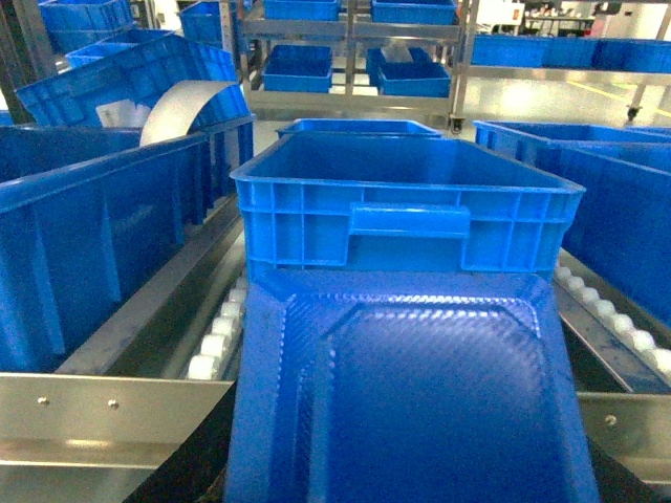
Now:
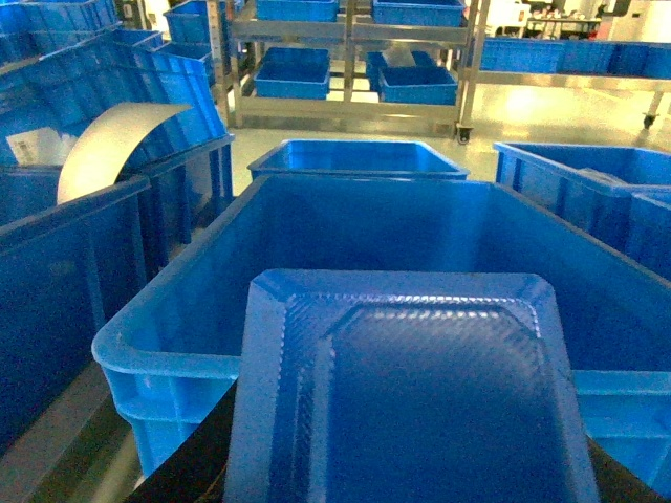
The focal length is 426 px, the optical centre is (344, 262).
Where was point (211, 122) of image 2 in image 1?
[238, 102]
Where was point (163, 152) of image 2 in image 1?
[210, 119]
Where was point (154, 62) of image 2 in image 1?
[200, 51]
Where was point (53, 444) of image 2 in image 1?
[171, 282]
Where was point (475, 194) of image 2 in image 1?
[448, 147]
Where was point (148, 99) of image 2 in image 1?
[200, 78]
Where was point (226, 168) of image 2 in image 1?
[250, 141]
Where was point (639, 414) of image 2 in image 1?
[497, 206]
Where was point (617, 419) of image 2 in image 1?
[487, 209]
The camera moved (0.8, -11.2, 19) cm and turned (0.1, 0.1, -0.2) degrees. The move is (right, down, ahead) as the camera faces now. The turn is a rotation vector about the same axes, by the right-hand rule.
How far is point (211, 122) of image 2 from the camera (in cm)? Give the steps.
Same point in image 1: (238, 102)
Lens distortion: small
With the camera's turn undone = (238, 102) rotated by (-0.1, -0.1, 0.2) degrees = (238, 102)
Disparity in x = 238 − 211 = 27 px
Pixels from centre = 238 − 344 = -106 px
Depth = (focal length × move right − pixels from centre × move ahead) ÷ disparity = (426 × 0.8 − (-106) × 19) ÷ 27 = (340.8 − (-2014)) ÷ 27 = 2354.8 ÷ 27 = 87.2 cm
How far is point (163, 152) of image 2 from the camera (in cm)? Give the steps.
Same point in image 1: (210, 119)
Lens distortion: small
With the camera's turn undone = (210, 119) rotated by (-0.1, -0.1, 0.2) degrees = (210, 119)
Disparity in x = 210 − 163 = 47 px
Pixels from centre = 210 − 344 = -134 px
Depth = (focal length × move right − pixels from centre × move ahead) ÷ disparity = (426 × 0.8 − (-134) × 19) ÷ 47 = (340.8 − (-2546)) ÷ 47 = 2886.8 ÷ 47 = 61.4 cm
